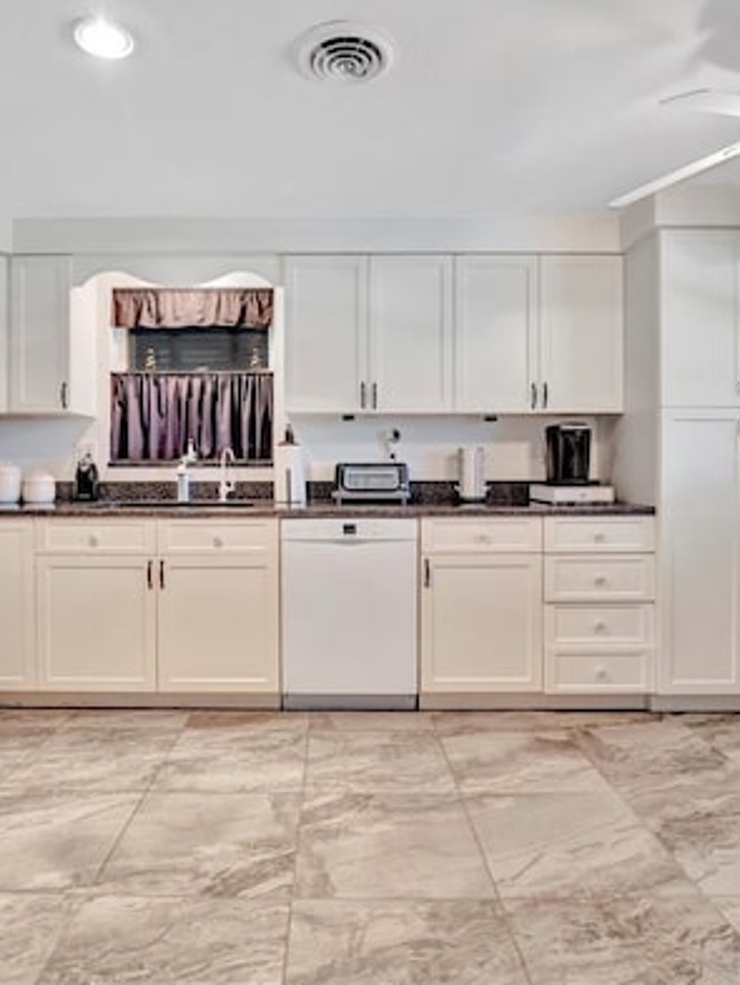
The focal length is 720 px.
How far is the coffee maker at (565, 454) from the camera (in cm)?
362.5
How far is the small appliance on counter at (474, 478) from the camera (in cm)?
363.9
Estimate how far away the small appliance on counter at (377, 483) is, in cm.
355.9
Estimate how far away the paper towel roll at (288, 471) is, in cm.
360.5
